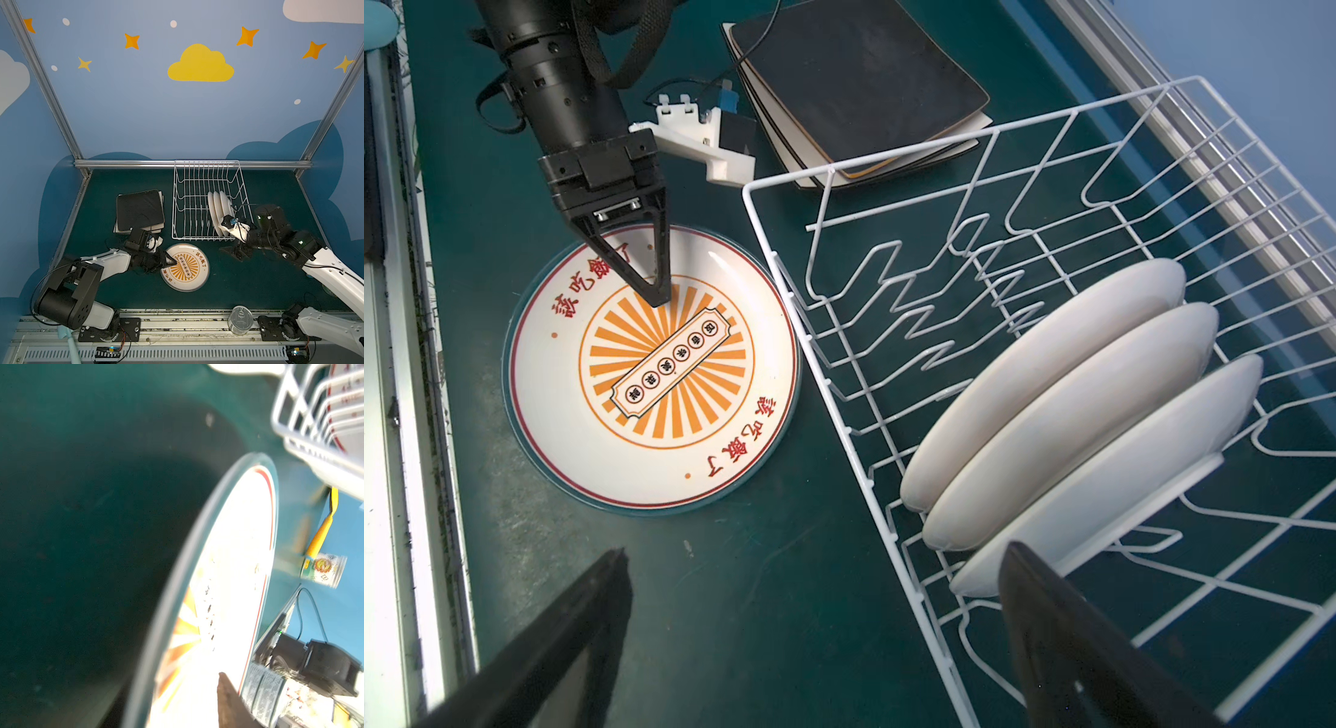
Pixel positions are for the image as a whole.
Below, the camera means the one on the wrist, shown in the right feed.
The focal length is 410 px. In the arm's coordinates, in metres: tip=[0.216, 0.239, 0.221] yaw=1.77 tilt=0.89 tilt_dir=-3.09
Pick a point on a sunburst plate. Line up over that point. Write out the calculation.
Sunburst plate: pixel (656, 392)
Going straight down, the gripper lands at: (750, 535)
Offset right in the image ≈ -0.073 m
Offset up in the image ≈ 0.092 m
Image right, in the arm's axes = (cos(yaw), sin(yaw)) = (cos(1.77), sin(1.77)) = (-0.198, 0.980)
Image up, in the arm's axes = (-sin(yaw), cos(yaw)) = (-0.980, -0.198)
Move = offset right × image right + offset up × image up = -0.073 × (-0.198, 0.980) + 0.092 × (-0.980, -0.198) = (-0.076, -0.090) m
Target = tip + move = (0.216, 0.239) + (-0.076, -0.090) = (0.140, 0.149) m
Length of the move = √((-0.076)² + (-0.090)²) = 0.118 m
Lined up before moving (within 0.02 m)? 0.118 ≥ 0.02, so no
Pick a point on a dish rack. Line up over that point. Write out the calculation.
Dish rack: pixel (914, 303)
Going straight down, the gripper lands at: (750, 535)
Offset right in the image ≈ 0.135 m
Offset up in the image ≈ 0.173 m
Image right, in the arm's axes = (cos(yaw), sin(yaw)) = (cos(1.77), sin(1.77)) = (-0.198, 0.980)
Image up, in the arm's axes = (-sin(yaw), cos(yaw)) = (-0.980, -0.198)
Move = offset right × image right + offset up × image up = 0.135 × (-0.198, 0.980) + 0.173 × (-0.980, -0.198) = (-0.196, 0.098) m
Target = tip + move = (0.216, 0.239) + (-0.196, 0.098) = (0.020, 0.337) m
Length of the move = √((-0.196)² + 0.098²) = 0.219 m
Lined up before moving (within 0.02 m)? 0.219 ≥ 0.02, so no
